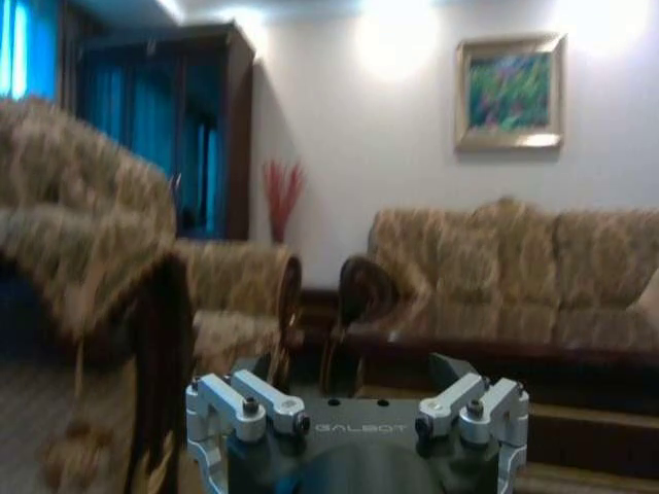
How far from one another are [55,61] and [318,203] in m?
2.545

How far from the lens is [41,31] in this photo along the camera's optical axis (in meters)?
2.891

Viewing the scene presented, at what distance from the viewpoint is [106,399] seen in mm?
668

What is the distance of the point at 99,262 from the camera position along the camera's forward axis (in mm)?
566

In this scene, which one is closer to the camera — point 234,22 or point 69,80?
point 234,22

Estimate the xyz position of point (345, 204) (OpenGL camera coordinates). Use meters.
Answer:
(0.098, 0.277, -2.915)

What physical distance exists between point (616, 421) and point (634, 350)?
112 millimetres

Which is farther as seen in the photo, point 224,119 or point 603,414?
point 224,119

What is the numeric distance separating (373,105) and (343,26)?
2.050 feet

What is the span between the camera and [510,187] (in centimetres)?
266.2

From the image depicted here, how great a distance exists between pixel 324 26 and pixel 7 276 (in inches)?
116.85

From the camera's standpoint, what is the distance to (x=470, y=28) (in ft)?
9.116

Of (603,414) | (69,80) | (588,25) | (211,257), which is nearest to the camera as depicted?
(603,414)

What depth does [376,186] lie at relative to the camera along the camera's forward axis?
287.1 centimetres

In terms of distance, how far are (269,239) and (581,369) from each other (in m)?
2.619

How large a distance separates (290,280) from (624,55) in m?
2.874

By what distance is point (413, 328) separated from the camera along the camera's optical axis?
0.821 m

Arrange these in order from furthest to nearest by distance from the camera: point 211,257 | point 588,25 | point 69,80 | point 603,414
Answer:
point 69,80
point 588,25
point 211,257
point 603,414

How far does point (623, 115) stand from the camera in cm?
251.7

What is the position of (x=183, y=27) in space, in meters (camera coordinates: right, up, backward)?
(-1.251, 1.365, -2.765)

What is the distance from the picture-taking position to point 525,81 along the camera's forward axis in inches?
104.33

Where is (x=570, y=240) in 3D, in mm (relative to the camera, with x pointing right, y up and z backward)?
(1633, 29, -2284)
